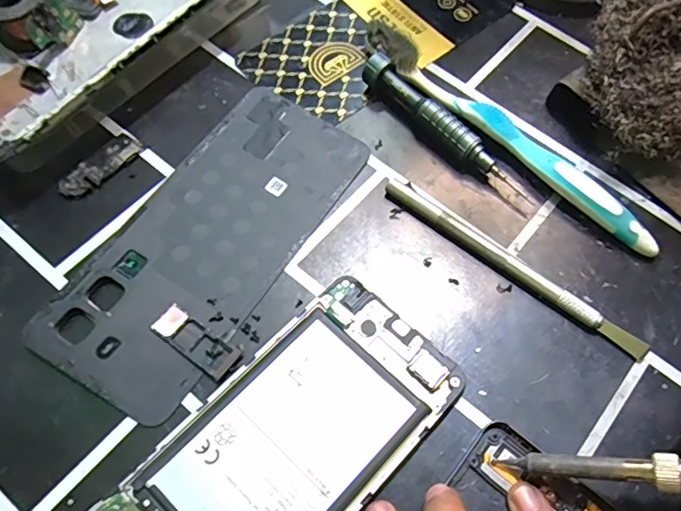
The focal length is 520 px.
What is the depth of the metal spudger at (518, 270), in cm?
24.3
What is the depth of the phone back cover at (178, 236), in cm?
24.3
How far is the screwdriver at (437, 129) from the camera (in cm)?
26.7
